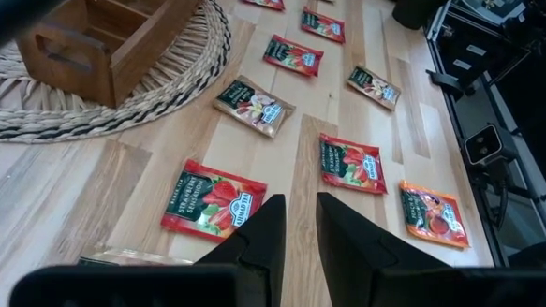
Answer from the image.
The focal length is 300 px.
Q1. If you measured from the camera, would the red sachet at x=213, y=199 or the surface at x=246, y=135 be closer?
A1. the red sachet at x=213, y=199

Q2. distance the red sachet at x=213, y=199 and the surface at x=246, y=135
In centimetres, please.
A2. 8.4 cm

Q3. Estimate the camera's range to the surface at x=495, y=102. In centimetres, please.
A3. 255.0 cm

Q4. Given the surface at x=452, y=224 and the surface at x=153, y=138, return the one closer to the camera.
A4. the surface at x=153, y=138

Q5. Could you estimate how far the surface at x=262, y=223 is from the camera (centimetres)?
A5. 8.0 cm

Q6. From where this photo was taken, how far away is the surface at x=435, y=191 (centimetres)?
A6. 35.5 cm

